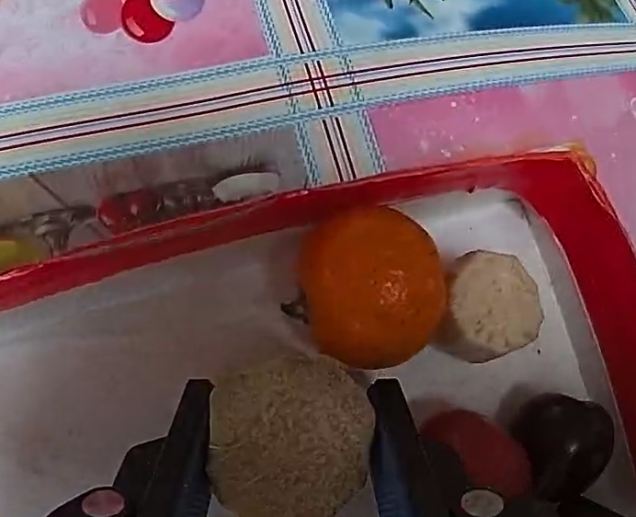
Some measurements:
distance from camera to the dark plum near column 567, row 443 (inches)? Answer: 4.7 in
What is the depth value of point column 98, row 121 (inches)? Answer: 5.8 in
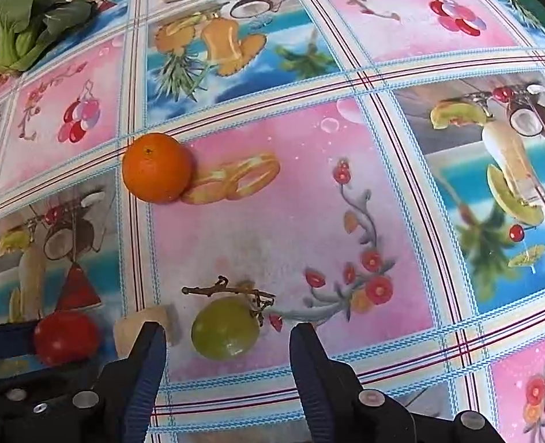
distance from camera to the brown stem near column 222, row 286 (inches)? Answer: 6.4 in
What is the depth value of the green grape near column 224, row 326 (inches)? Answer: 5.2 in
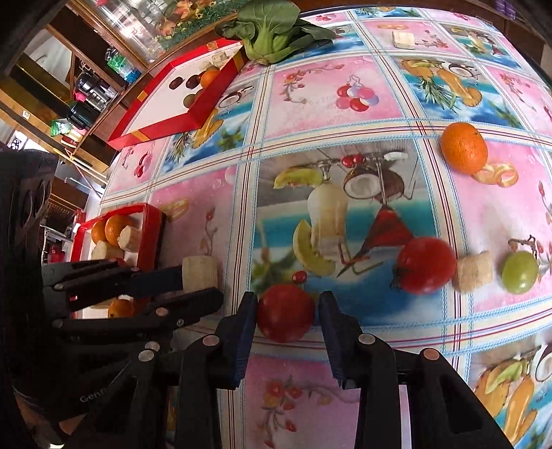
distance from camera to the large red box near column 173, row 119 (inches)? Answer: 9.3 in
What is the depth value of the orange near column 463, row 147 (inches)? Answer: 3.7 in
